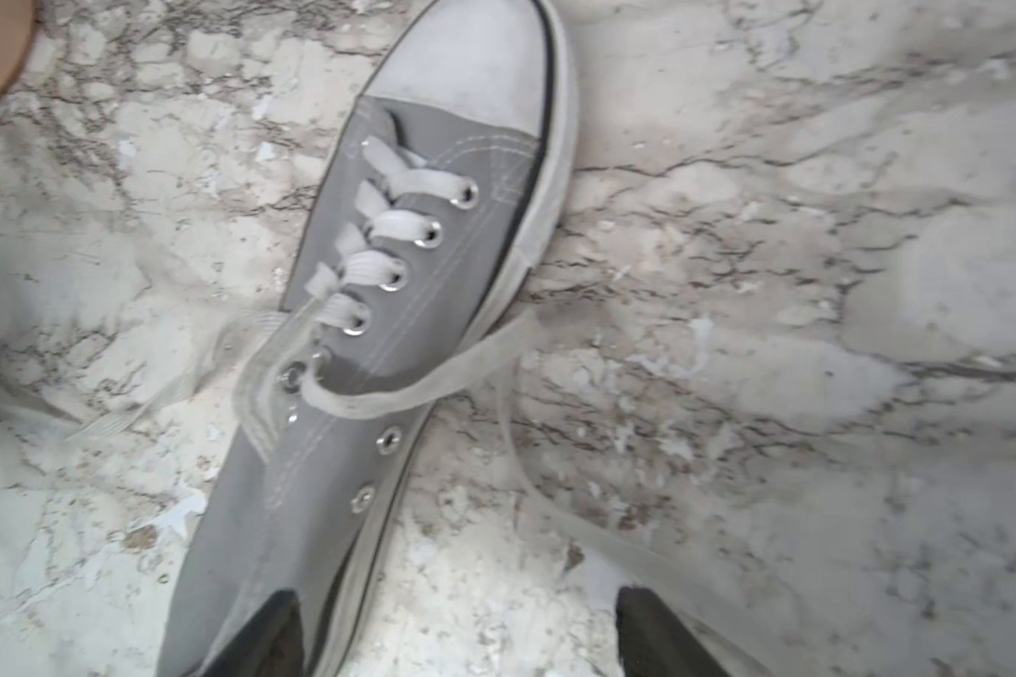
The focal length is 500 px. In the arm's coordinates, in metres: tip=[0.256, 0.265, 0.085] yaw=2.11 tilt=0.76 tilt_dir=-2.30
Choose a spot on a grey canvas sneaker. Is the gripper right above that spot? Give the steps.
Grey canvas sneaker: pixel (386, 360)
Going straight down, the gripper lands at: (513, 561)
Error right in the image ≈ -0.026 m
Error up in the image ≈ 0.055 m
Image right, in the arm's axes = (cos(yaw), sin(yaw)) = (cos(2.11), sin(2.11)) = (-0.513, 0.858)
Image up, in the arm's axes = (-sin(yaw), cos(yaw)) = (-0.858, -0.513)
Move = error right × image right + error up × image up = -0.026 × (-0.513, 0.858) + 0.055 × (-0.858, -0.513) = (-0.034, -0.051) m
New position = tip + move = (0.256, 0.265) + (-0.034, -0.051) = (0.222, 0.214) m
Distance to move = √((-0.034)² + (-0.051)²) = 0.061 m
Lined up (within 0.02 m)? 0.061 ≥ 0.02, so no
